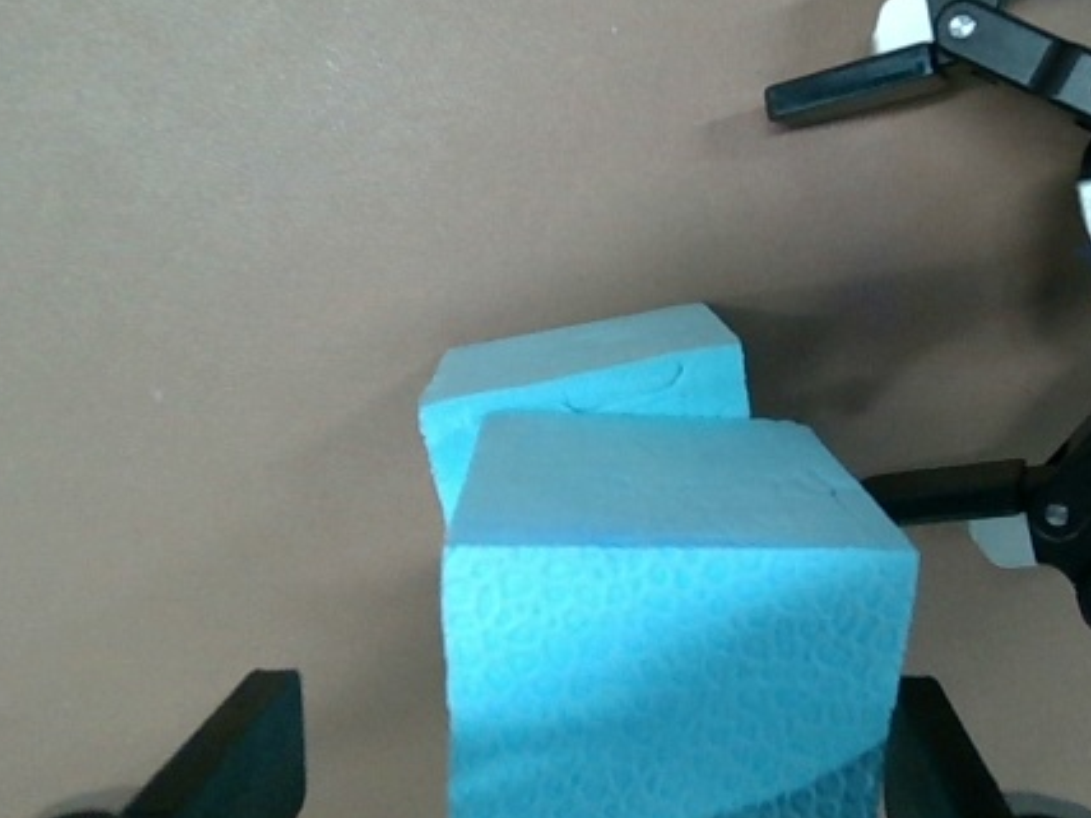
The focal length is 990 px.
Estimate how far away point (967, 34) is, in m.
0.192
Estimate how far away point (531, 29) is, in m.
0.227
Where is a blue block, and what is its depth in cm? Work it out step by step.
Pixel: (679, 595)
Opposite edges: (449, 670), (898, 670)
Span in pixels = 898 - 449 = 449 px
True span ~ 5.8 cm
Depth = focal length * true span / span in pixels = 990 * 5.8 / 449 = 12.8 cm
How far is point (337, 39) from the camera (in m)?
0.223
